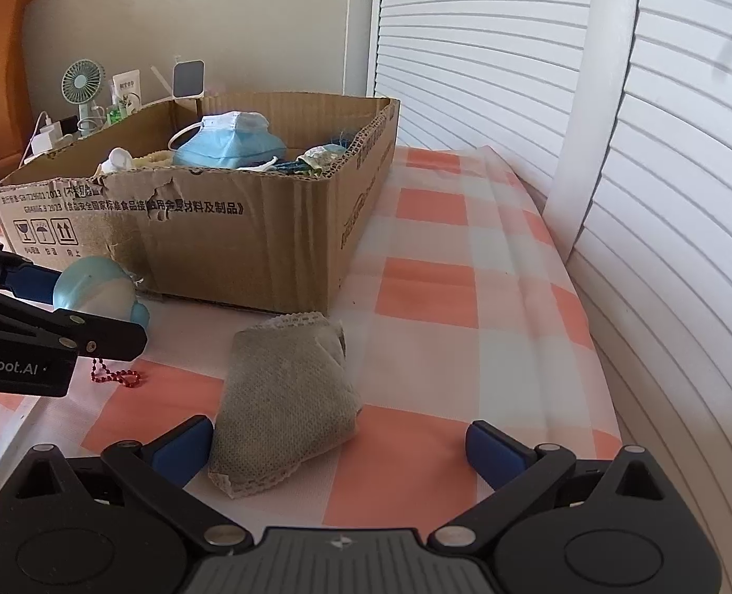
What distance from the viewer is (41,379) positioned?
0.091m

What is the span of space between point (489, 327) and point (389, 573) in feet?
0.551

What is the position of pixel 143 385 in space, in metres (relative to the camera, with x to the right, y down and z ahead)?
(-0.105, 0.040, 0.159)

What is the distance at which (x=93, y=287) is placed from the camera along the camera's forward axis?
0.150 meters

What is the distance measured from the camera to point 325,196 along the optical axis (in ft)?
0.501

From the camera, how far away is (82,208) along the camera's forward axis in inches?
6.62

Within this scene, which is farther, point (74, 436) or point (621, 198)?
point (621, 198)

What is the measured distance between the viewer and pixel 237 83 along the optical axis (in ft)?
2.805

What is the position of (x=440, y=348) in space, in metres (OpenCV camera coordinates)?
(0.036, 0.024, 0.186)

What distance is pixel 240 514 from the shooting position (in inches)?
4.58

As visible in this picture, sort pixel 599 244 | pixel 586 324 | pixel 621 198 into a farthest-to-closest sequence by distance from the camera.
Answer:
pixel 599 244
pixel 621 198
pixel 586 324

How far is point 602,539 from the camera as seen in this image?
0.046m

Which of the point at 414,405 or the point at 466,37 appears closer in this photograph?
the point at 414,405

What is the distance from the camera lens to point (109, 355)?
5.56 inches

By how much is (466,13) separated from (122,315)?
58.5 cm

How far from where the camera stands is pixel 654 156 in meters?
0.211

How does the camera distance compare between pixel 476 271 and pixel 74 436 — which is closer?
pixel 74 436

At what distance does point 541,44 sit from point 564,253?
0.241 m

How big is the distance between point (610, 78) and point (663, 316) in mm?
186

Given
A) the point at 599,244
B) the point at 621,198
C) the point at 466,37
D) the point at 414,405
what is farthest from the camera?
the point at 466,37

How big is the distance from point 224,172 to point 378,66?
34.44 inches

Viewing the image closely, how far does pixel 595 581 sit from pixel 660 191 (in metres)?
0.275

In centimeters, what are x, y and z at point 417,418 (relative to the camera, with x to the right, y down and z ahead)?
(2.2, 5.0, 15.4)
